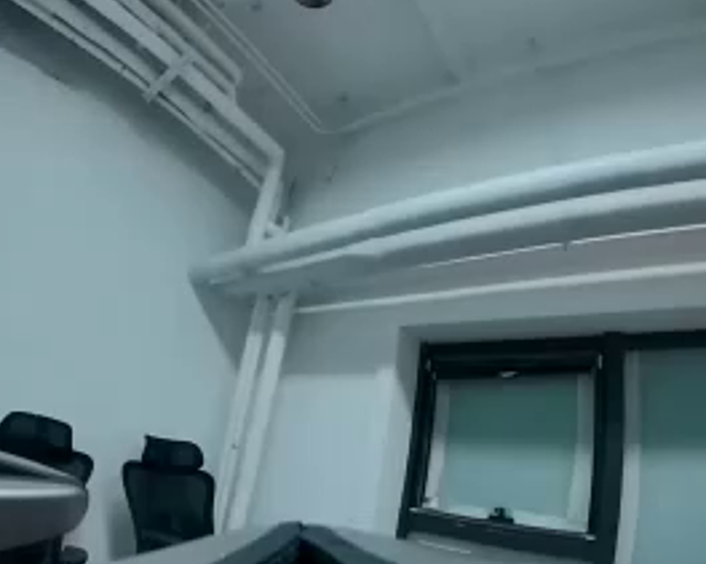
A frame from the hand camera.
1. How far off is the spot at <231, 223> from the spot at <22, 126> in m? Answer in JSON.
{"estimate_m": 1.29}
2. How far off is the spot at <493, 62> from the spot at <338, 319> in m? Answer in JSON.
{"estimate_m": 1.64}
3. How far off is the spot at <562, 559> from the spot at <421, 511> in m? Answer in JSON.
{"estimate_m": 0.66}
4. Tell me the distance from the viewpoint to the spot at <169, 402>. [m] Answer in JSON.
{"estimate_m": 1.94}
